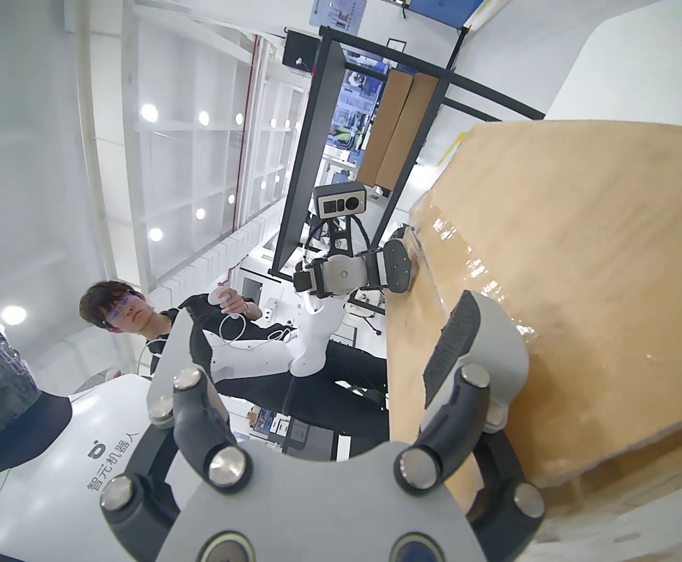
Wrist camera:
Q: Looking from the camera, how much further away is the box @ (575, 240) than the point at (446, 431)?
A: 1.5 inches
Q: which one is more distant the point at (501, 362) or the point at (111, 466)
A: the point at (111, 466)
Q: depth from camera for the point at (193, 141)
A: 145.5 inches
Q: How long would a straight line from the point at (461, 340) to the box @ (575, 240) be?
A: 2.8 inches
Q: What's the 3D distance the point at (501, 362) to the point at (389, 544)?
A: 2.1 inches
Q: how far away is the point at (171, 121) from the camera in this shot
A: 128.8 inches
